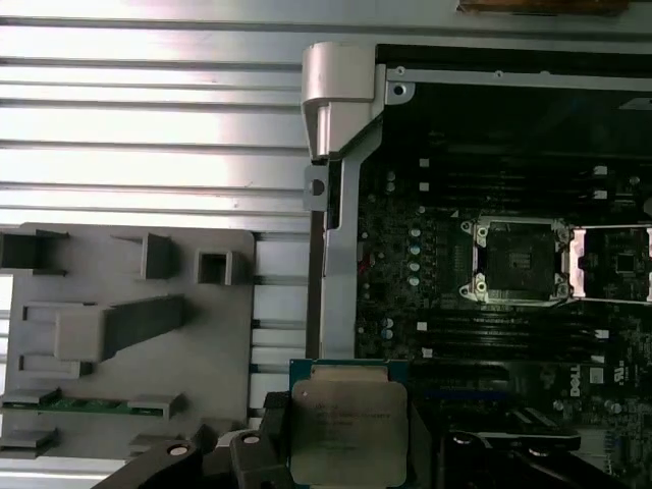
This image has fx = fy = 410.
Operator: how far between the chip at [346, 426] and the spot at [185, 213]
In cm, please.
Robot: 28.1 cm
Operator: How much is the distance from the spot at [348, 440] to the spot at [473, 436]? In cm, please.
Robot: 5.0 cm
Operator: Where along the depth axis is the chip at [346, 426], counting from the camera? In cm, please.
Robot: 14.8 cm
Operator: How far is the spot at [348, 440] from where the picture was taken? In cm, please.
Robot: 14.8 cm
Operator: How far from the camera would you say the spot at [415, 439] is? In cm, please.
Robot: 13.8 cm
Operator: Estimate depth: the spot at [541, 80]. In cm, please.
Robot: 20.2 cm
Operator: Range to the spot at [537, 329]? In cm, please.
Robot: 34.1 cm
